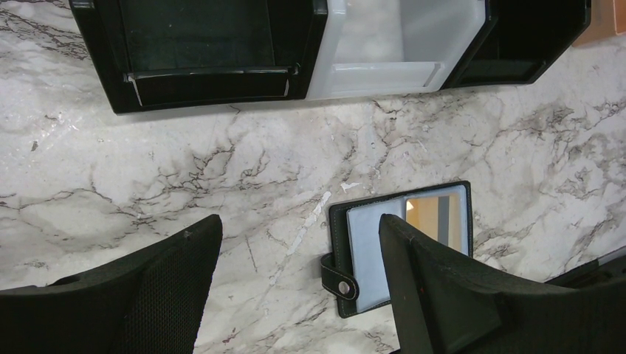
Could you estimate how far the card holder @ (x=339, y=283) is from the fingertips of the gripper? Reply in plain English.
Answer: About 11.7 cm from the card holder.
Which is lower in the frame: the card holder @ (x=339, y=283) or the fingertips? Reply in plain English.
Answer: The card holder @ (x=339, y=283) is lower in the frame.
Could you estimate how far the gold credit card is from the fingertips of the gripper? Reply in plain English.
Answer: About 19.7 cm from the gold credit card.
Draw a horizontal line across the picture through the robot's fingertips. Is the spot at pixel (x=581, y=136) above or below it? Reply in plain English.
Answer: The spot at pixel (x=581, y=136) appears above the robot's fingertips in the picture.
